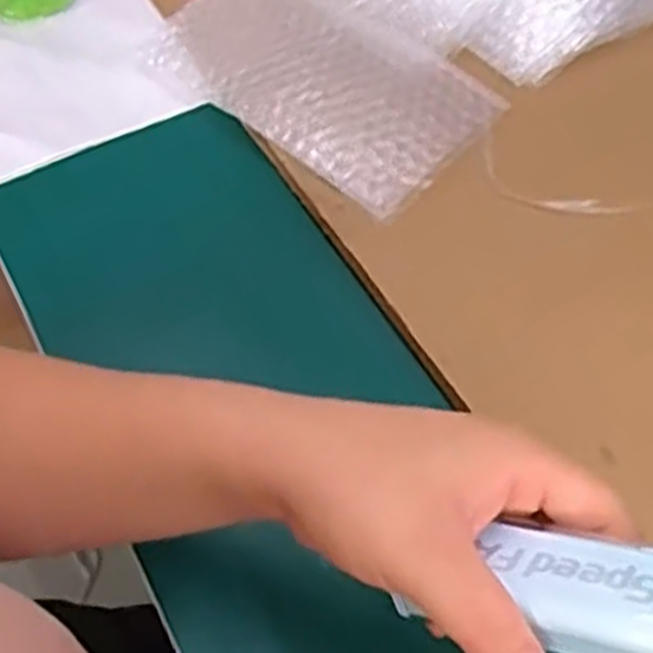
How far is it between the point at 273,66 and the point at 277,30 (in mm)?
29

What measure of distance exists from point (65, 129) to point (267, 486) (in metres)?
0.330

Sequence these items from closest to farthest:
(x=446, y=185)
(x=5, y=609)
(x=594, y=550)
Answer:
(x=5, y=609) < (x=594, y=550) < (x=446, y=185)

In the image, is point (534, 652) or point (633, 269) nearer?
point (534, 652)

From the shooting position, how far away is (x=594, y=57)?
59.3 centimetres

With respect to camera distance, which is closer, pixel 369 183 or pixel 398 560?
pixel 398 560

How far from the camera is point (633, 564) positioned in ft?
1.058

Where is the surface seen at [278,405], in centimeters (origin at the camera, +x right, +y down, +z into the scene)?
(-1.8, 2.9, 35.7)

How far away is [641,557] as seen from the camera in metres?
0.323

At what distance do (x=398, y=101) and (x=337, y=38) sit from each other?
6.3 centimetres

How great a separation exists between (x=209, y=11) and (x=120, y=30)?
64 mm

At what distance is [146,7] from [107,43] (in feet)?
0.132

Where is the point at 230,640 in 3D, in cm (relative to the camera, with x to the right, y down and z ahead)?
(-4.5, 14.4, 45.1)

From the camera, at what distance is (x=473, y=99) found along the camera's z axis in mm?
573

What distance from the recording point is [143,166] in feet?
1.943

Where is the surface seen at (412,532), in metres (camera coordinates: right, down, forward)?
(0.028, 0.067, 0.320)

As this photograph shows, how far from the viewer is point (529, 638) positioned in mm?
314

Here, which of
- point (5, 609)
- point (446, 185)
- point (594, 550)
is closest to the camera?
point (5, 609)

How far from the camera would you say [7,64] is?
620mm

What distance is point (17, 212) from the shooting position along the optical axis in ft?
1.869

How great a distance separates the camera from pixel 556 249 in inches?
21.36

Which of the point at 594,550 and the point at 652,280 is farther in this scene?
the point at 652,280

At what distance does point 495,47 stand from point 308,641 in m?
0.366
